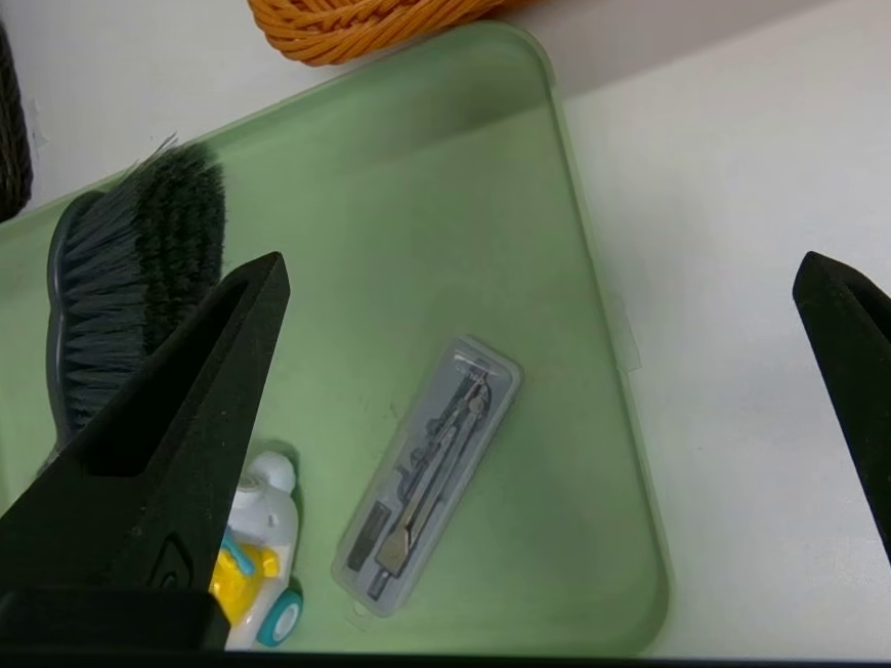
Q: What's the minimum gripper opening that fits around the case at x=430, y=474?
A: 3.9 cm
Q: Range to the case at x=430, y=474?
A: 28.1 cm
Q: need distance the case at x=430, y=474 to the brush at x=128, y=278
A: 15.8 cm
